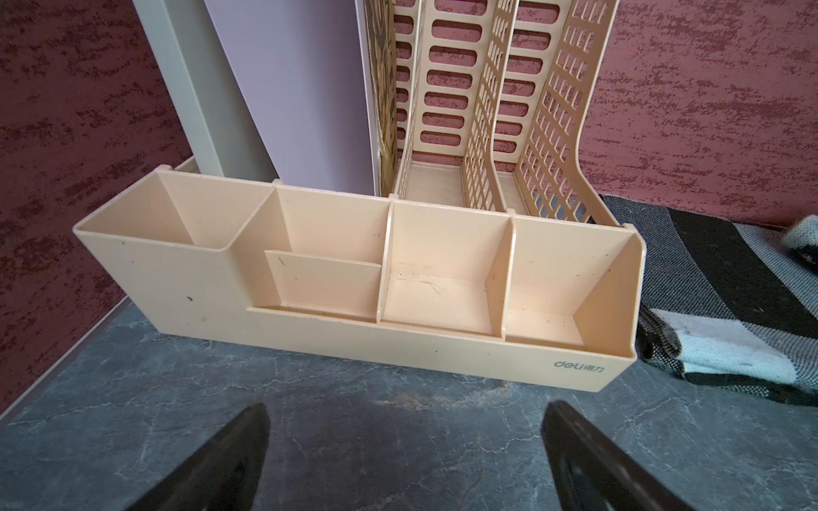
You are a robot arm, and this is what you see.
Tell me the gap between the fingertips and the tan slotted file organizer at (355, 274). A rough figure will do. 0.11 m
